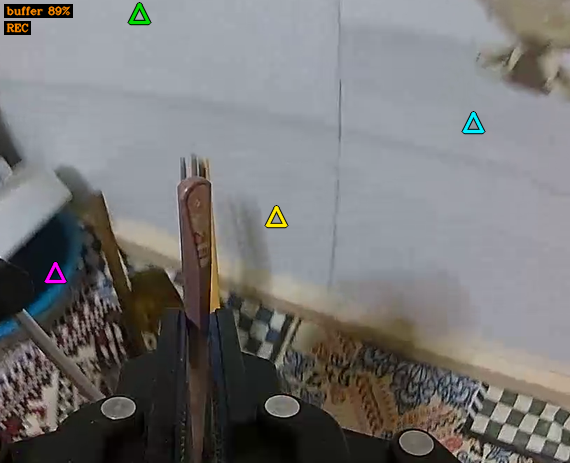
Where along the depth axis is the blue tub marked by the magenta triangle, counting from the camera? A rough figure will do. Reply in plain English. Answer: That's 36 cm.
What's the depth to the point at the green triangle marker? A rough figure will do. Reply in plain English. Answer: Somewhere near 24 cm.
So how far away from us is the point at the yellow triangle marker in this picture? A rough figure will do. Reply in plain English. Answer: It's 32 cm away.
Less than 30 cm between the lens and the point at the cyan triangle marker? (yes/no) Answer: Yes.
